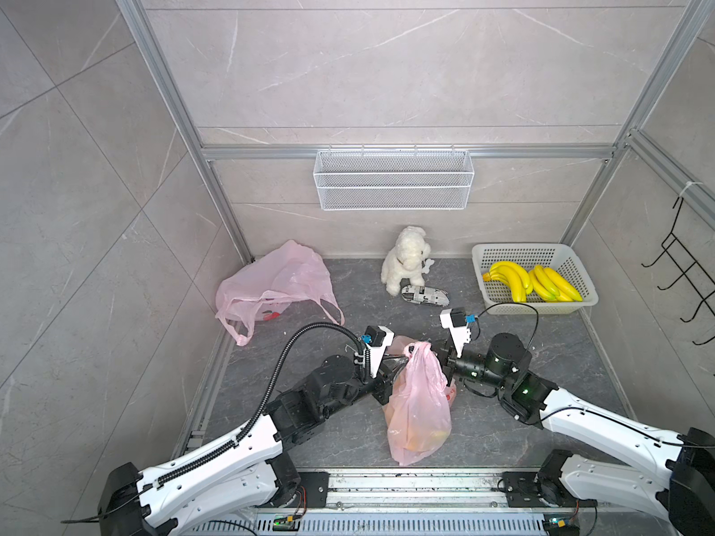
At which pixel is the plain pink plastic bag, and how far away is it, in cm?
(262, 286), 102.5 cm
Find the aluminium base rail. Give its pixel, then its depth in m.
(316, 499), 0.740 m
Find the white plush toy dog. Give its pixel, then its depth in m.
(405, 260), 0.994 m
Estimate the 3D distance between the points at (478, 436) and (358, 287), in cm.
59.5
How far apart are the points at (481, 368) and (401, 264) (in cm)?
48.8
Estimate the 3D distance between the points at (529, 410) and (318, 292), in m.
0.706
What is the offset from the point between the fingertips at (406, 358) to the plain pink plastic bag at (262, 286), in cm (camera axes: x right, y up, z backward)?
-43.6, 15.2, -32.9
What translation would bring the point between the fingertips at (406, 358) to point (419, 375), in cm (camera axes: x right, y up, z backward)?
2.4, -2.7, 3.4
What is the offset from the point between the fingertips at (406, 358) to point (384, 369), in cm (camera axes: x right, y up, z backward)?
-4.8, -0.3, 7.8
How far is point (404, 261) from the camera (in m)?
0.999
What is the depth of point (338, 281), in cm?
116.9
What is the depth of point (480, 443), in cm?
81.8
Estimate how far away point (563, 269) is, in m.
1.131
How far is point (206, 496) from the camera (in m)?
0.527
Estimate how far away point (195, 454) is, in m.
0.465
